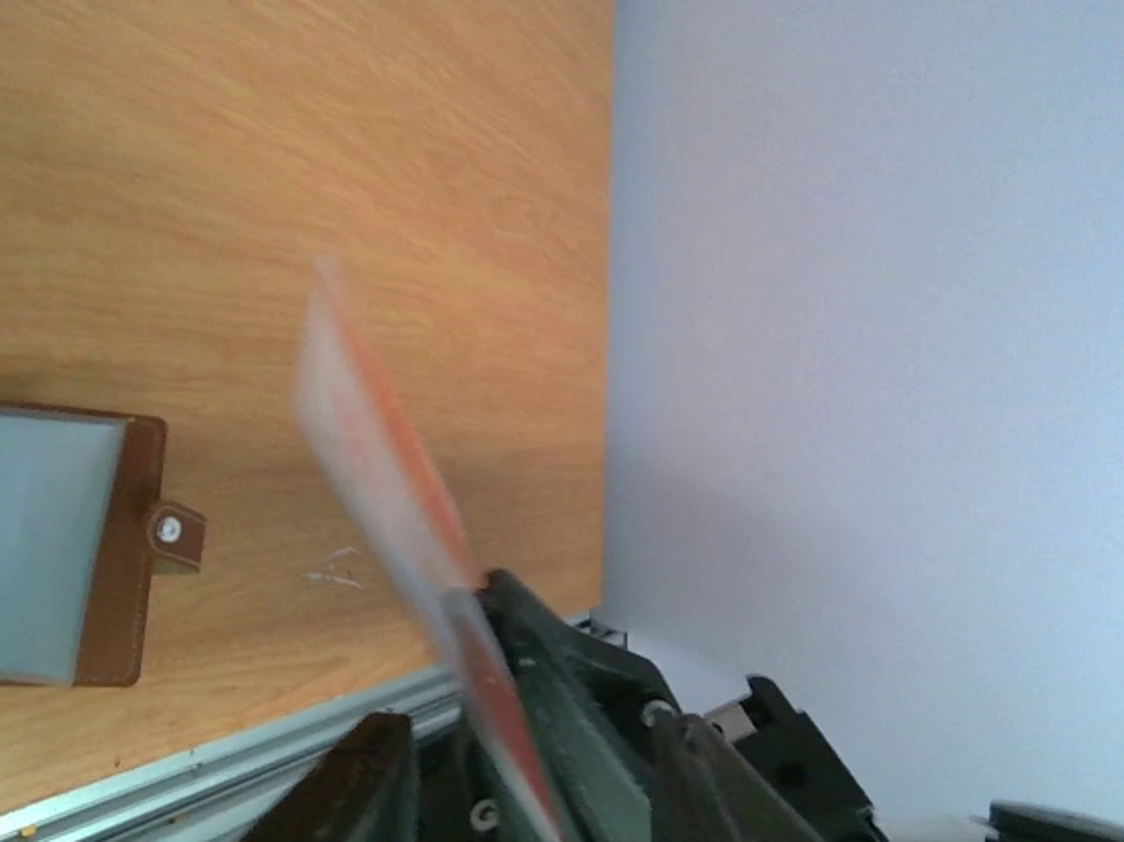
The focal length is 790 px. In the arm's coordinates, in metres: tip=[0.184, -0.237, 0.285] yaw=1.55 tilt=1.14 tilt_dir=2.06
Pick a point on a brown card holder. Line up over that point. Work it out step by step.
Brown card holder: at (43, 543)
Where the gripper would land: left of the picture
Error right in the picture ≈ 0.075 m
Error up in the picture ≈ 0.010 m
Picture right, in the arm's axes = (cos(yaw), sin(yaw)) = (cos(1.55), sin(1.55)) = (0.021, 1.000)
Picture up, in the arm's axes = (-sin(yaw), cos(yaw)) = (-1.000, 0.021)
Move = error right × picture right + error up × picture up = 0.075 × (0.021, 1.000) + 0.010 × (-1.000, 0.021) = (-0.008, 0.075) m
New position = tip + move = (0.184, -0.237) + (-0.008, 0.075) = (0.176, -0.162) m
Length of the move = √((-0.008)² + 0.075²) = 0.075 m
Lined up to begin with (within 0.02 m)? 0.075 ≥ 0.02, so no
